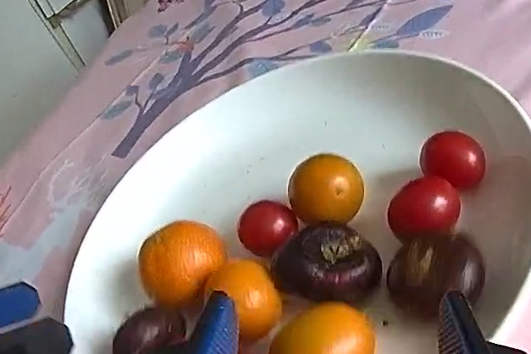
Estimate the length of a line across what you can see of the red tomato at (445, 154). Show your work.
Actual size: about 3.2 cm
Edges: (423, 145), (485, 171)
Size in pixels = sqrt((485 - 423)^2 + (171 - 145)^2) = 67 px
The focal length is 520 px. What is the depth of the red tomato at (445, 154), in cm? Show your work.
Depth = focal length * actual size / size in pixels = 520 * 3.2 / 67 = 24.8 cm
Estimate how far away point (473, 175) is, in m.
0.239
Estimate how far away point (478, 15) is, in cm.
38.5
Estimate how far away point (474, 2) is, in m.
0.403
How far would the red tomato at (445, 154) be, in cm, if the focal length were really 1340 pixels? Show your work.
Depth = focal length * actual size / size in pixels = 1340 * 3.2 / 67 = 64.0 cm
